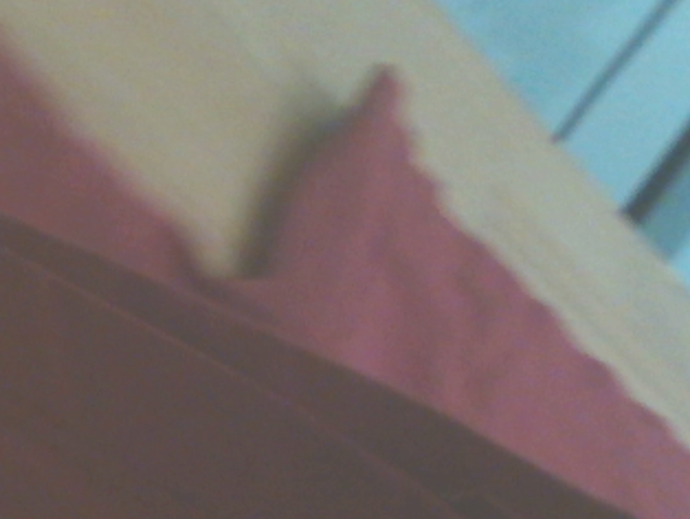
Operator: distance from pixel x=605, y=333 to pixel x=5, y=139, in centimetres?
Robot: 23.9
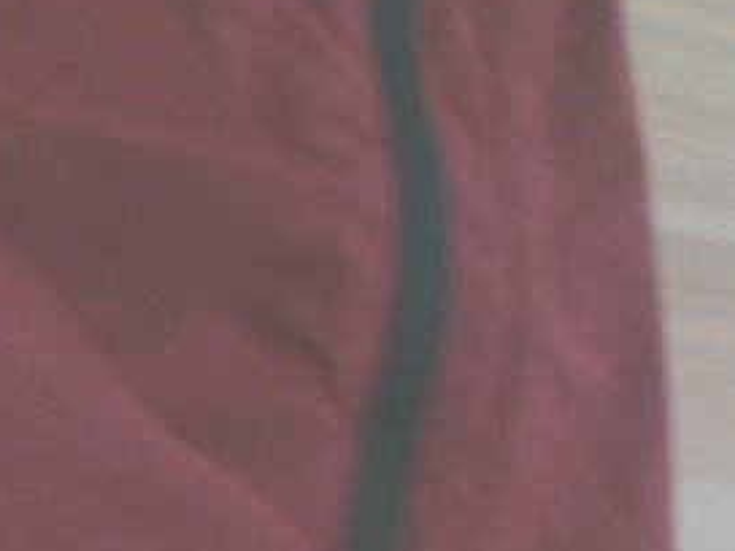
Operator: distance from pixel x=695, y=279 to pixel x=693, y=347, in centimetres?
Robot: 1.3
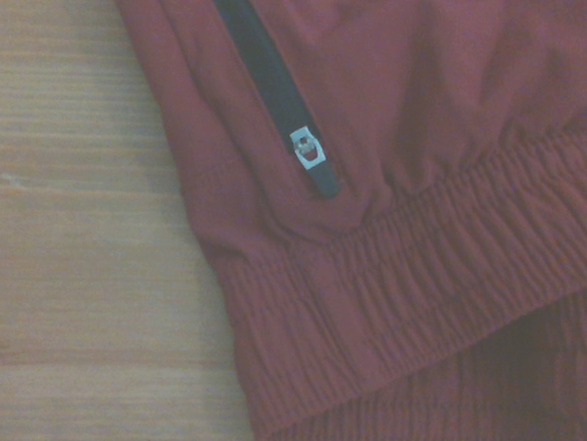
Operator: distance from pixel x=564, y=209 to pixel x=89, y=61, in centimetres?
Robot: 14.5
